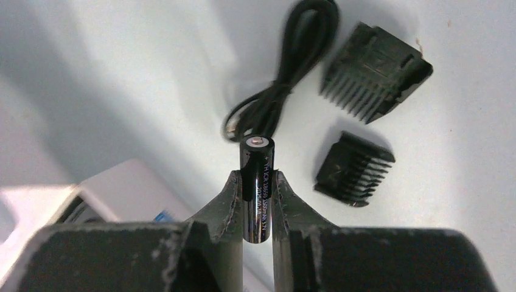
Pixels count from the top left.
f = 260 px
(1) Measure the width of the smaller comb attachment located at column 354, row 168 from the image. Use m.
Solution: 0.045 m
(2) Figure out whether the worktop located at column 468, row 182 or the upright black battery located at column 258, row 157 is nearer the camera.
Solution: The upright black battery
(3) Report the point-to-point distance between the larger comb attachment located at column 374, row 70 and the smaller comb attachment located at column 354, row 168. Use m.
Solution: 0.067 m
